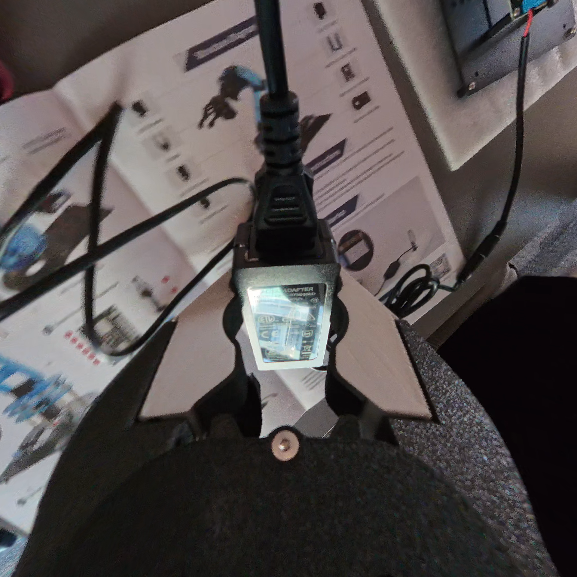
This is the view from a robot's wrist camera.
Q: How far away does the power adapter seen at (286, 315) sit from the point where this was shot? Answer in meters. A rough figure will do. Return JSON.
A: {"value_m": 0.12}
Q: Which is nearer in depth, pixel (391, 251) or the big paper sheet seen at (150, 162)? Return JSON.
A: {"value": "big paper sheet seen at (150, 162)"}
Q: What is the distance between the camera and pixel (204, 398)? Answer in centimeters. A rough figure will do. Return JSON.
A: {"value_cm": 6}
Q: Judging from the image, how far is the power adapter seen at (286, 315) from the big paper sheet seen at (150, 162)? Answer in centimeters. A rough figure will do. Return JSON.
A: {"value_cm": 14}
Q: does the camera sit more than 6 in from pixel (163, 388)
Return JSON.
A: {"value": false}
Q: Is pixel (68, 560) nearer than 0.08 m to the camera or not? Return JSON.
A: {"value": true}
